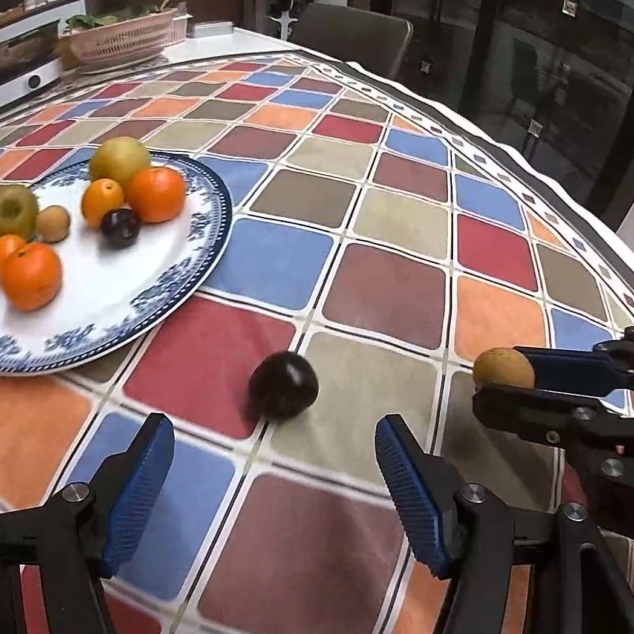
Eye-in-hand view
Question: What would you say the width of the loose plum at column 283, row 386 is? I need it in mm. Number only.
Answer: 28

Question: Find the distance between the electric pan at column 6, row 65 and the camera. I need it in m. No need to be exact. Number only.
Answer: 0.44

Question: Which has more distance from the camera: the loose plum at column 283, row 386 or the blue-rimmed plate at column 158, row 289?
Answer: blue-rimmed plate

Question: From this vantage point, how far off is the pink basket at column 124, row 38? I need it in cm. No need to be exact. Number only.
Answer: 50

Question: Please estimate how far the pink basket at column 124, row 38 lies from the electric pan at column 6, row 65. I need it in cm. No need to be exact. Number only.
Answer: 24

